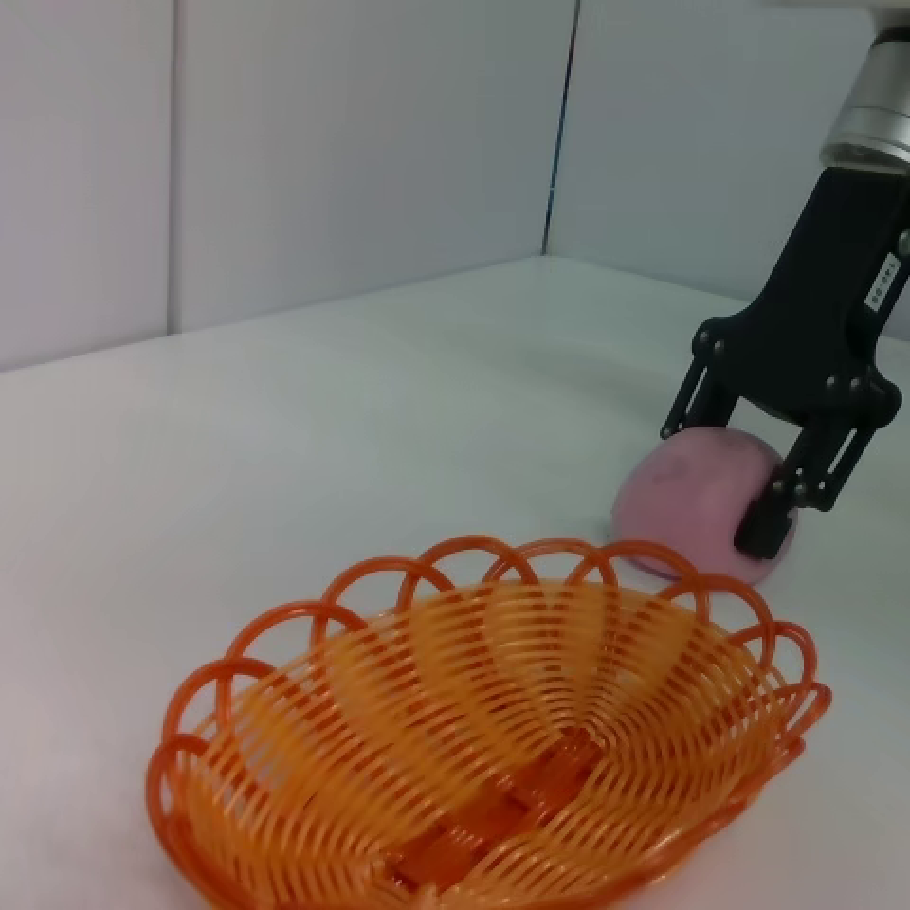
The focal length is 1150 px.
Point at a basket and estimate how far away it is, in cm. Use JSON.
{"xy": [512, 740], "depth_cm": 29.4}
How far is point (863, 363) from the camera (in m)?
0.383
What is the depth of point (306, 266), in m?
0.647
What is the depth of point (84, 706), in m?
0.299
